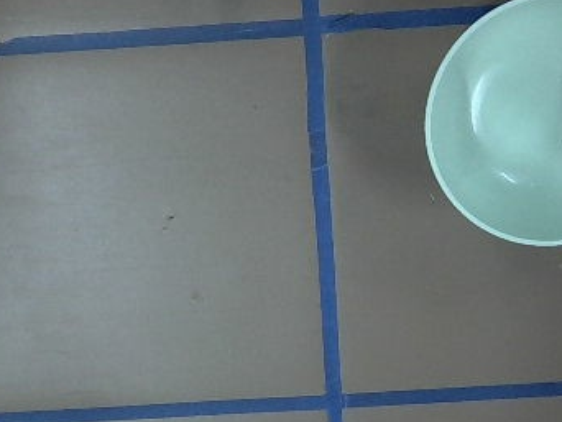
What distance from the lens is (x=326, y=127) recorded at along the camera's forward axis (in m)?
0.456

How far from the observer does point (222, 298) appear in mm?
487

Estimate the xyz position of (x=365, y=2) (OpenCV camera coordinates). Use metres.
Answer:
(0.049, -0.121, 0.436)

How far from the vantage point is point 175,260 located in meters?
0.482

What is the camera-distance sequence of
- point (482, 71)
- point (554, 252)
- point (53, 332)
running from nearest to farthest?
1. point (482, 71)
2. point (554, 252)
3. point (53, 332)

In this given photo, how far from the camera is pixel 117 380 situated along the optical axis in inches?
19.93

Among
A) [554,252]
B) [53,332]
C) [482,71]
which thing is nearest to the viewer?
[482,71]

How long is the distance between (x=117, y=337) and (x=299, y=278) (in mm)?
123

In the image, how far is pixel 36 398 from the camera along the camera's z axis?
1.682ft

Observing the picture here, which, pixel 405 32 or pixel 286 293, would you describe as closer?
pixel 405 32

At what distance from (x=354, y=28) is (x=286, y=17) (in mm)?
40

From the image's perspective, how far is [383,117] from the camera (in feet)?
1.486

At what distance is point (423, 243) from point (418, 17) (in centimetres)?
13.8

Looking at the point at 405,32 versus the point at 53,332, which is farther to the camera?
the point at 53,332

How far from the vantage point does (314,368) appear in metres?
0.496

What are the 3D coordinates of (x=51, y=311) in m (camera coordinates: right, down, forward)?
(-0.145, 0.063, 0.496)

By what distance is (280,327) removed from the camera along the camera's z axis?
0.490 metres

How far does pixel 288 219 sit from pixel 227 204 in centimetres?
3.8

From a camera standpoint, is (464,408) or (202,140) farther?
(464,408)

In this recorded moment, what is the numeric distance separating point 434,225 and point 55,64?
0.811 ft

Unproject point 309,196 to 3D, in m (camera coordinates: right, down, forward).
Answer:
(0.018, -0.009, 0.467)

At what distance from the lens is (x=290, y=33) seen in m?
0.443

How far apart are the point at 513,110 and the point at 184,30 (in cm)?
19.9
